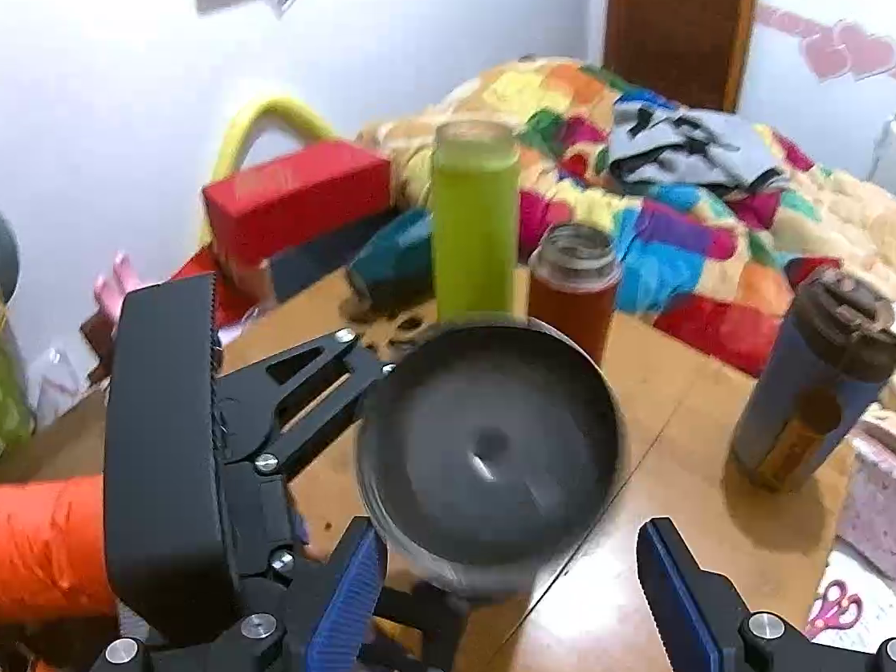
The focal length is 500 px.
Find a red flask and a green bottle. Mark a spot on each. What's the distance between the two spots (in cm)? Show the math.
Red flask: at (573, 289), depth ≈ 29.5 cm
Green bottle: at (475, 217), depth ≈ 31.6 cm
Difference in the image plane ≈ 8.3 cm
Depth difference = 31.6 - 29.5 = 2.1 cm
Total distance = √(difference in the image plane² + depth difference²) = √(8.3² + 2.1²) = 8.6 cm
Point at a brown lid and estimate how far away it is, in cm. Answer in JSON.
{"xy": [842, 325], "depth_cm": 22.8}
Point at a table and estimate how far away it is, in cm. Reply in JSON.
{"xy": [638, 642], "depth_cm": 26.0}
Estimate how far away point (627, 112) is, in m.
0.837
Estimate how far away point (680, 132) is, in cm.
76.8
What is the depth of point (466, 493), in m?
0.137
